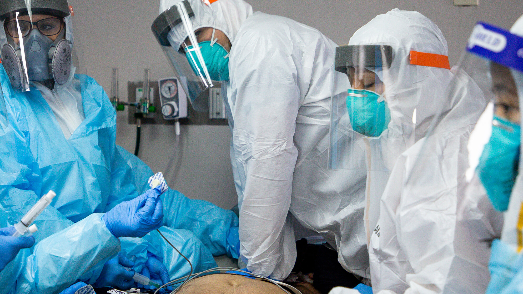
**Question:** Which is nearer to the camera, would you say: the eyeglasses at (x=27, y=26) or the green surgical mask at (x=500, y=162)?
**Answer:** green surgical mask

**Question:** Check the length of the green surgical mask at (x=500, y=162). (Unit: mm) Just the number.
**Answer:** 124

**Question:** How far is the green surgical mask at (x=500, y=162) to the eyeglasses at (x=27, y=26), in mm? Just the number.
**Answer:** 1190

